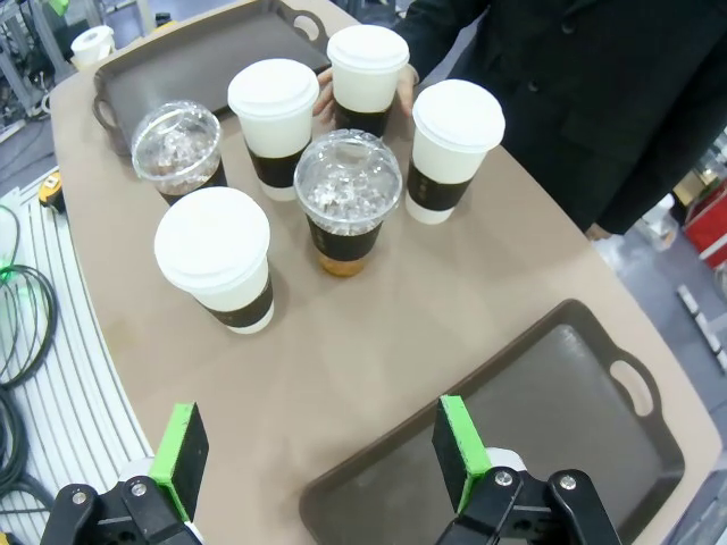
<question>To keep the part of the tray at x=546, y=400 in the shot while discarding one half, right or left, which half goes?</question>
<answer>left</answer>
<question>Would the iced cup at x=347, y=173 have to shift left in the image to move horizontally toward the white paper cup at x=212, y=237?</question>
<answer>yes</answer>
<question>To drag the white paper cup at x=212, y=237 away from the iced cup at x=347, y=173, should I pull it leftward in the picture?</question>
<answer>yes</answer>
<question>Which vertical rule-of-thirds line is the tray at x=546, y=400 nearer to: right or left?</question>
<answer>right</answer>
